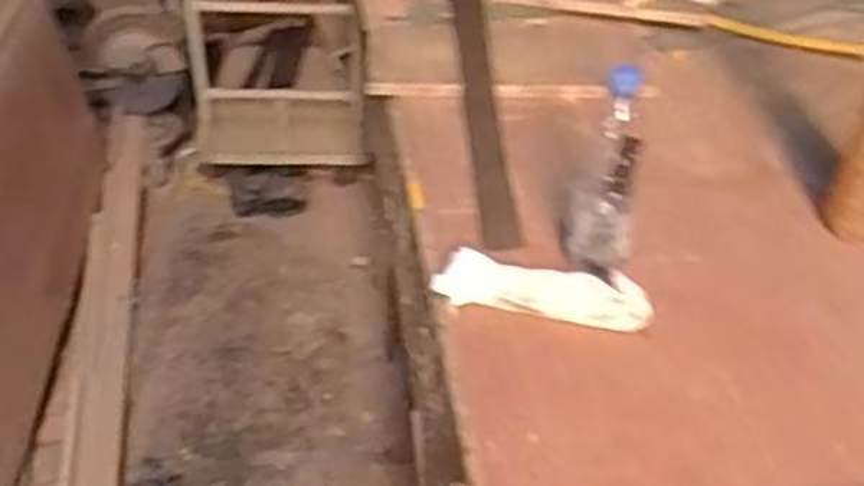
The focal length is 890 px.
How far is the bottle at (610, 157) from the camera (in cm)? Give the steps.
Opposite edges: (617, 65), (591, 271)
Actual size ≈ 21.5 cm
Size in the image = √((617 − 591)² + (271 − 65)²) = 208 px
Depth = focal length × actual size ÷ size in the image = 890 × 21.5 ÷ 208 = 92.0 cm
